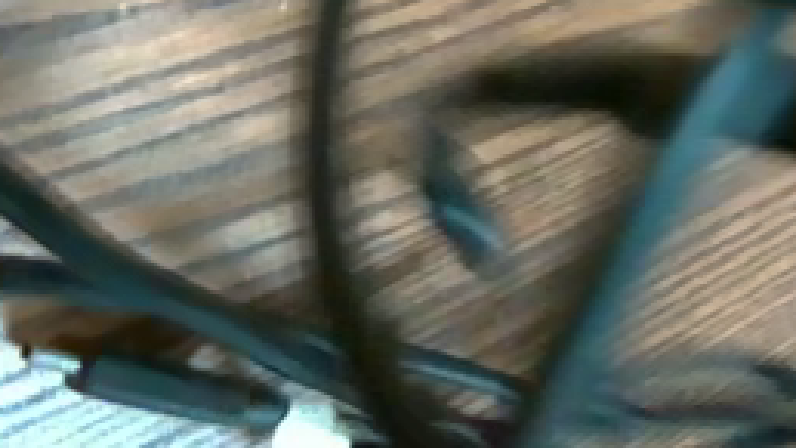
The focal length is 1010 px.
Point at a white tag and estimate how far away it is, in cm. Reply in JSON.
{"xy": [306, 443], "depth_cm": 15.5}
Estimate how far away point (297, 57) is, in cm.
13.7
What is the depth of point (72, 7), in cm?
11.7
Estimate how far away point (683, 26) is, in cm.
18.0
